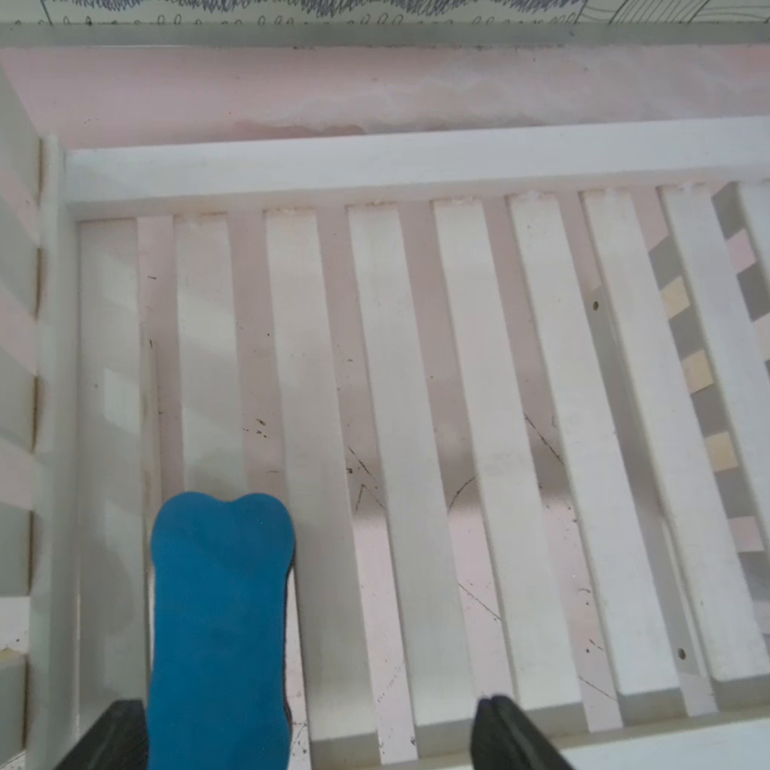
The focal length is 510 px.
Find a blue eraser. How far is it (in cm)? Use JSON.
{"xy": [221, 548], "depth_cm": 13.5}
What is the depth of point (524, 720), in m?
0.085
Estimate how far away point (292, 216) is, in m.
0.182
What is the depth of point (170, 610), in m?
0.130
